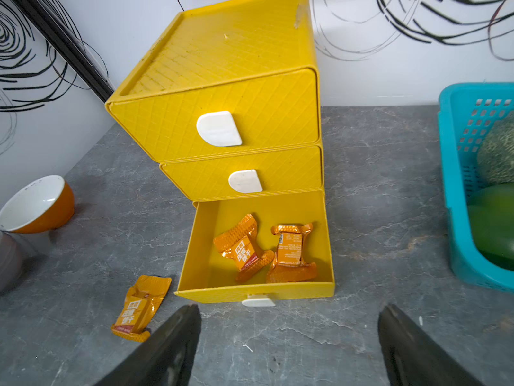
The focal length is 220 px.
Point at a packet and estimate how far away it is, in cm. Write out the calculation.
Position in the image: (145, 294)
Edge pixels: (125, 299), (156, 311)
Apparent size = sqrt((156 - 125)^2 + (311 - 299)^2) = 33 px
Actual size ≈ 4.7 cm
Depth = focal length * actual size / apparent size = 220 * 4.7 / 33 = 31.3 cm
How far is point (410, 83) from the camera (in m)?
0.45
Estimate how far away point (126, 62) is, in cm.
58.5
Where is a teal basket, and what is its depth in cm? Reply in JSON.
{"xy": [473, 103], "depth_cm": 30.2}
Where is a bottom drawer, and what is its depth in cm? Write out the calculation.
Position in the image: (205, 278)
Edge pixels: (185, 257), (329, 243)
Apparent size = sqrt((329 - 185)^2 + (257 - 243)^2) = 145 px
Actual size ≈ 19.7 cm
Depth = focal length * actual size / apparent size = 220 * 19.7 / 145 = 29.9 cm
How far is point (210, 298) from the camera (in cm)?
27.4
